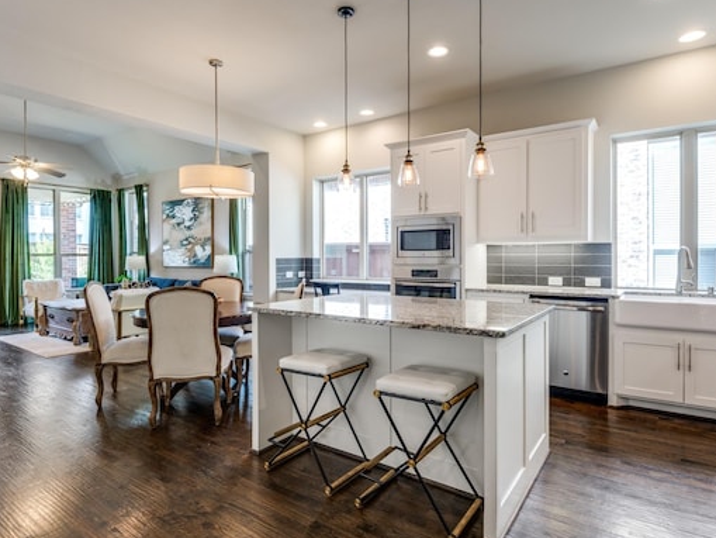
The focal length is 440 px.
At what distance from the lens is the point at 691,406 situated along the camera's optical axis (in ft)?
10.9

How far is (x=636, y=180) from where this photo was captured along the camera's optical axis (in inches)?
158

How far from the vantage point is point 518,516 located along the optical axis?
2.10 meters

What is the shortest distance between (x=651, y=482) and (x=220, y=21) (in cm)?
398

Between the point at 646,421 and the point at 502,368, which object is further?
the point at 646,421

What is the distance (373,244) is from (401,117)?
5.23 feet

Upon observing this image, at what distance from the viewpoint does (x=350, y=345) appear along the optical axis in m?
2.70

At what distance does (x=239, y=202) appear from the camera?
7.16 m

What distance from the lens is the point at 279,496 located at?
2.27 m

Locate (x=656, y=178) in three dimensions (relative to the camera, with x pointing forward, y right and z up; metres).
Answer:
(3.94, 2.68, 0.82)

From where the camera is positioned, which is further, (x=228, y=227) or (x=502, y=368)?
(x=228, y=227)

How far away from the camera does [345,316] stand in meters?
2.28

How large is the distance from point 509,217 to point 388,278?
1.81 m

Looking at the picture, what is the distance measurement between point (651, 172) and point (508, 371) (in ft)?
10.0

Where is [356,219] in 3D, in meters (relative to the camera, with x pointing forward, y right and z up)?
(5.79, -0.02, 0.66)

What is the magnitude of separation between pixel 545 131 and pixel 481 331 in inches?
113

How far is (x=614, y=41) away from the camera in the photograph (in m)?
3.44

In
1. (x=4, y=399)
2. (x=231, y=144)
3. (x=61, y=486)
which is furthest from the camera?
(x=231, y=144)

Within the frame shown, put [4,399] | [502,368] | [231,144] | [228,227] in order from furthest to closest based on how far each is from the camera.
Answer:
[228,227] > [231,144] > [4,399] > [502,368]

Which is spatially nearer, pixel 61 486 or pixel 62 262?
pixel 61 486

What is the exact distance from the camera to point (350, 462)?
8.65 feet

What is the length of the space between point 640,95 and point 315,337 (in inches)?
139

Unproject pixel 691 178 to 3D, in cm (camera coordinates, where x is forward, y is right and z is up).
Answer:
(377, 286, 78)
